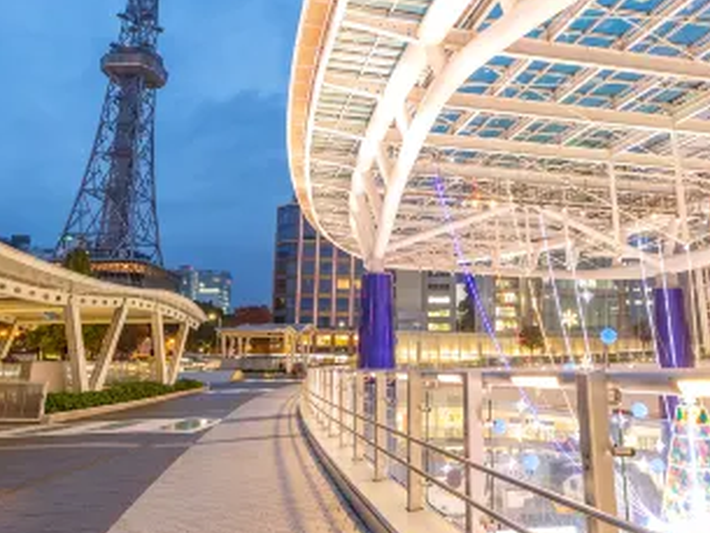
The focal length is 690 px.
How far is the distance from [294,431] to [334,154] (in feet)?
43.3

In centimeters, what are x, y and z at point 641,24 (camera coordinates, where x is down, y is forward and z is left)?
(-563, 1548, -665)

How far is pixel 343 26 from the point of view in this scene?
15.5m

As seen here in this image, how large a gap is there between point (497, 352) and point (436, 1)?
228 feet

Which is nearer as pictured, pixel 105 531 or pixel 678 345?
pixel 105 531

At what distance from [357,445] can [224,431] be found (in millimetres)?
7878

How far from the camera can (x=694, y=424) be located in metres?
3.97

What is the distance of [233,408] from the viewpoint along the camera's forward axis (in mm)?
26353

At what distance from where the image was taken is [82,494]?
29.9ft

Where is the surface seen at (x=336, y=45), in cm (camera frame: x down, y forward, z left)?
(-570, 1727, 47)

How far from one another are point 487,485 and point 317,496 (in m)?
3.77

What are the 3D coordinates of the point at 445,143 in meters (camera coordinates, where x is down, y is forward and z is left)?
(-4.08, 22.33, -2.99)

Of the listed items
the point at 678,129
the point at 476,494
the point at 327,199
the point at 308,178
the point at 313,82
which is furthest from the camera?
the point at 327,199

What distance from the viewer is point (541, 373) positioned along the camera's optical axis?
385 centimetres

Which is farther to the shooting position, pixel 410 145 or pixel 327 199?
pixel 327 199

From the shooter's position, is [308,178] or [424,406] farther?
[308,178]

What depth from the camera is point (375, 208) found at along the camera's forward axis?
28453 mm

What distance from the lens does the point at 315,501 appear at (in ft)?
27.0

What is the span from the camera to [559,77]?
62.9 ft

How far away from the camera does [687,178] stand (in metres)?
31.7

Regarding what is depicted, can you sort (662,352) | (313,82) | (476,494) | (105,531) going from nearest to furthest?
(476,494) → (105,531) → (313,82) → (662,352)

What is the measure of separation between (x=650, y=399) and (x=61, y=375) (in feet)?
90.5

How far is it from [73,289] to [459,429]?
2224 centimetres
